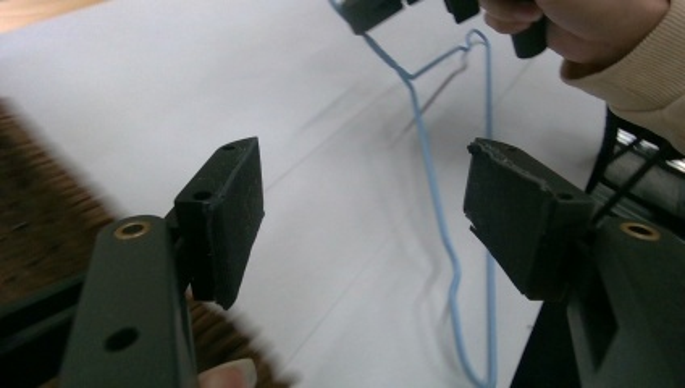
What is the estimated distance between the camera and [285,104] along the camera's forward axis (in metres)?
0.318

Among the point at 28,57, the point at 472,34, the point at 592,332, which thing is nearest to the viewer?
the point at 592,332

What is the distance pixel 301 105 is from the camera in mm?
319

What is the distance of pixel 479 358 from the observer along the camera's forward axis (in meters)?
0.211

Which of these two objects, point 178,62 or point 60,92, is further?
point 178,62

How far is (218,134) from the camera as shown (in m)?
0.285

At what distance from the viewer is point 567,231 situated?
3.08 inches

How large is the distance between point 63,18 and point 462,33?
1.434ft

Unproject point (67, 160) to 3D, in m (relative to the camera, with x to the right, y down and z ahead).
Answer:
(-0.198, -0.024, 0.249)

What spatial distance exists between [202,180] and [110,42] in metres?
0.341

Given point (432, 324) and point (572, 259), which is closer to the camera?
point (572, 259)

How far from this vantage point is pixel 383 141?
30.8 centimetres

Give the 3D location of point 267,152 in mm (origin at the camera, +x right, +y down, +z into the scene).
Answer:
(-60, -33, 281)

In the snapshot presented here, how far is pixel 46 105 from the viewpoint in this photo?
275 millimetres

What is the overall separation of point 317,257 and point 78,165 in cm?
18.4

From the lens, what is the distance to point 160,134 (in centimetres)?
27.6

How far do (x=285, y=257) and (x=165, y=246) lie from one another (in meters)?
0.165

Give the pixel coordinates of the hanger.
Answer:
[428,180]
